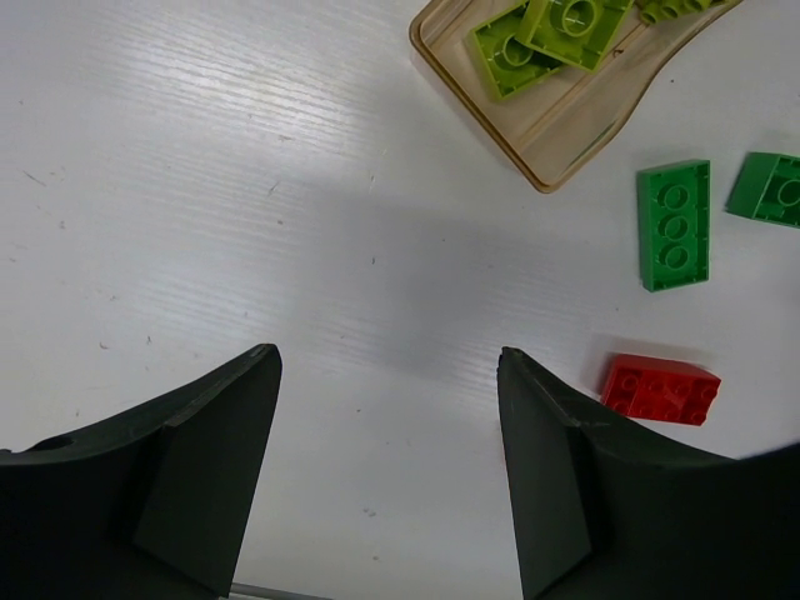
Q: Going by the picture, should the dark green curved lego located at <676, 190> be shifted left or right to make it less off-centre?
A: left
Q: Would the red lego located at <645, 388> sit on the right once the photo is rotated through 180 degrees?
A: no
